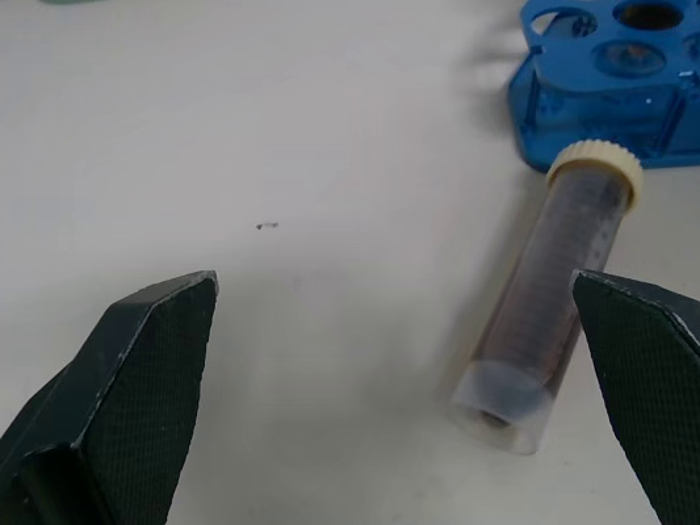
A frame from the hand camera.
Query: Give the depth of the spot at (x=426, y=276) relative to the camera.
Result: Approx. 197 millimeters
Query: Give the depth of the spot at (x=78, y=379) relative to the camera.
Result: Approx. 63 millimeters
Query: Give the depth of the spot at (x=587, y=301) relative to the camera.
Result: Approx. 97 millimeters
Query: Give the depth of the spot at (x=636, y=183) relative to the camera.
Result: Approx. 186 millimeters
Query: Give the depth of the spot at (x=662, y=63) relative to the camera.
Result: Approx. 204 millimeters
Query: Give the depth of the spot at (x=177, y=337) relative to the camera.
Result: Approx. 82 millimeters
